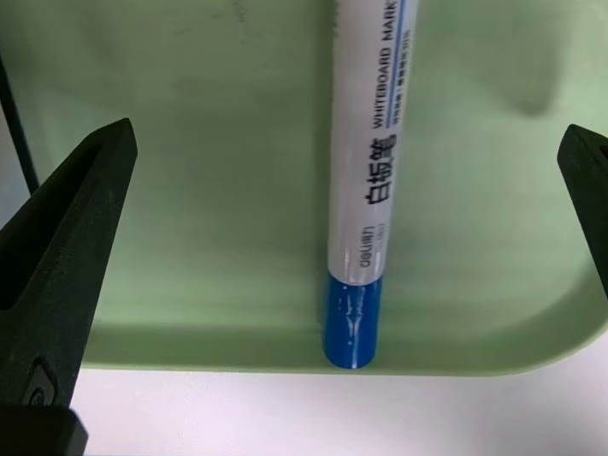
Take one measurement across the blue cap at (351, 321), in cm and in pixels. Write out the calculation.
Actual size ≈ 1.5 cm
Edge pixels: (324, 319), (377, 324)
Apparent size = √((377 − 324)² + (324 − 319)²) = 53 px
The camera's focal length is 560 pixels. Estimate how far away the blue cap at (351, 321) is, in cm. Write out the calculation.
Distance = focal length × actual size ÷ apparent size = 560 × 1.5 ÷ 53 = 15.8 cm
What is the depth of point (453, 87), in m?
0.128
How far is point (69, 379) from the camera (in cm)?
8.5
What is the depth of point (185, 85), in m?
0.128
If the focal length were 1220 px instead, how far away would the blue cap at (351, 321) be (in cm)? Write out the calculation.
Distance = focal length × actual size ÷ apparent size = 1220 × 1.5 ÷ 53 = 34.5 cm
